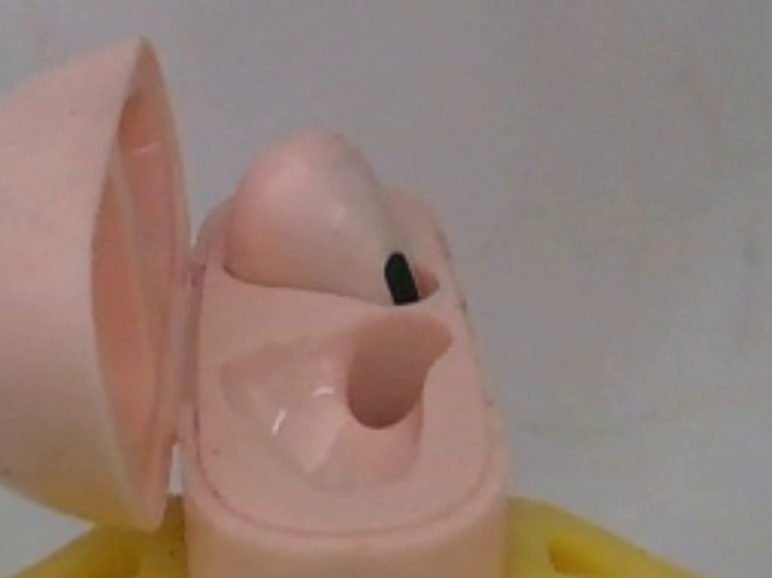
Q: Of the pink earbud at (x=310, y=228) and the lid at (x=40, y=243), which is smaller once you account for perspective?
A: the pink earbud
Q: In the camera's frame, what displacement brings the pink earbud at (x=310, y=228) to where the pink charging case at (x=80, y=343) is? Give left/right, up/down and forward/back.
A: left 0.012 metres; down 0.004 metres; back 0.025 metres
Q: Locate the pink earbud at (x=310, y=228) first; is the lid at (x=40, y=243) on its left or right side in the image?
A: left
